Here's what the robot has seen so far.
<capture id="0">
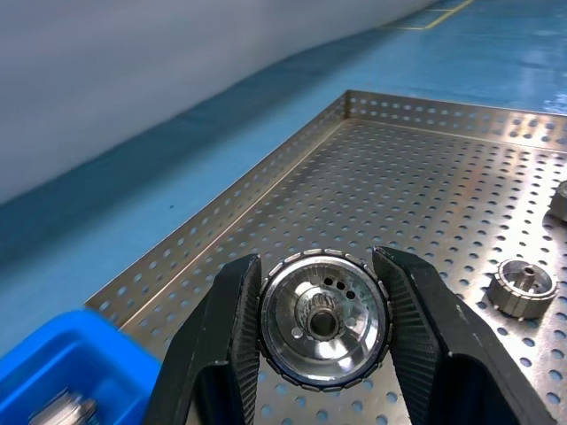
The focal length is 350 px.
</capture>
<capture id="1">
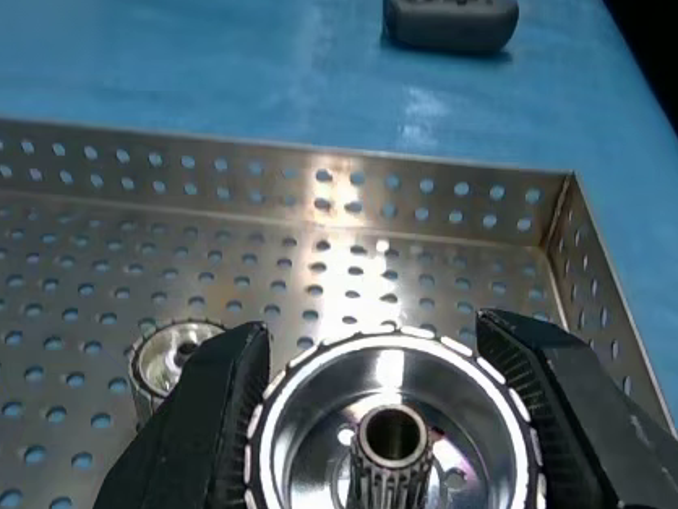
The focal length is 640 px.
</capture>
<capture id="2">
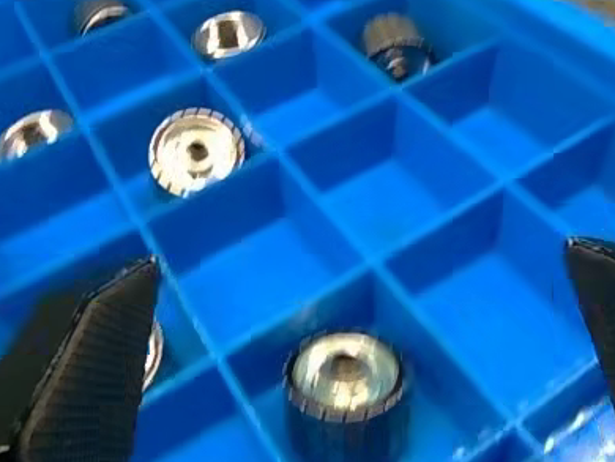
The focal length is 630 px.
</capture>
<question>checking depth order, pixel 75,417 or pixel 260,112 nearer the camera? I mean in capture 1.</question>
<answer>Pixel 75,417.</answer>
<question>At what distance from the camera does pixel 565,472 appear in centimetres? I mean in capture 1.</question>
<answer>Roughly 7.3 centimeters.</answer>
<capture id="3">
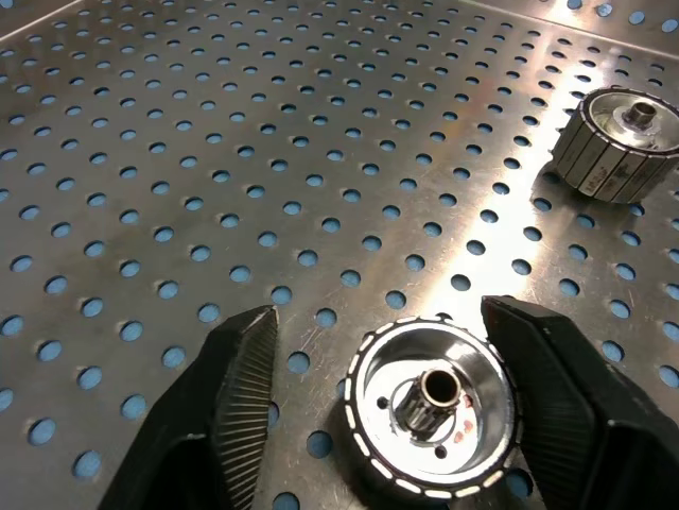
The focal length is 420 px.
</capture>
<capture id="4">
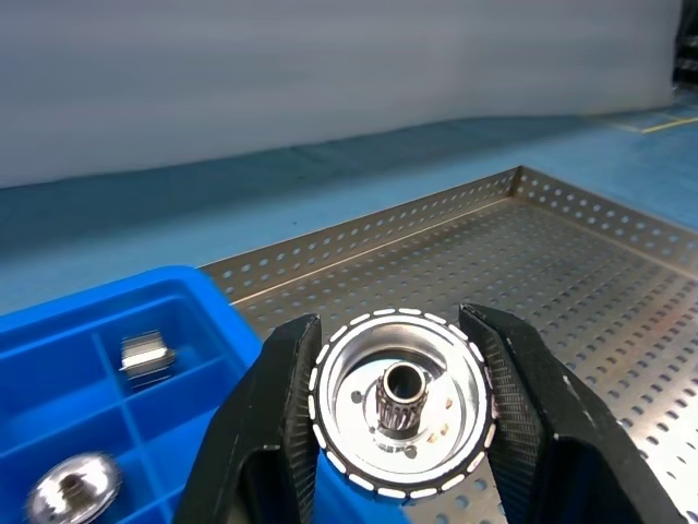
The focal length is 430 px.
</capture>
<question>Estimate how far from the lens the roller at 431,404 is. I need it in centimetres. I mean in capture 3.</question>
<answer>About 8.6 centimeters from the camera.</answer>
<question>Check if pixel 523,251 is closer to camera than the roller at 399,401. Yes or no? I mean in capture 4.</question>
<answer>No</answer>
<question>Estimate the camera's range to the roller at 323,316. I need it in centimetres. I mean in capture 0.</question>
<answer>Maybe 8.4 centimeters.</answer>
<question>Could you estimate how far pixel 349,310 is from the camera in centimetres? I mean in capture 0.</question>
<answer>Maybe 8.5 centimeters.</answer>
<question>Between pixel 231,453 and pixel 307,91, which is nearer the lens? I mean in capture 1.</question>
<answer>Pixel 231,453.</answer>
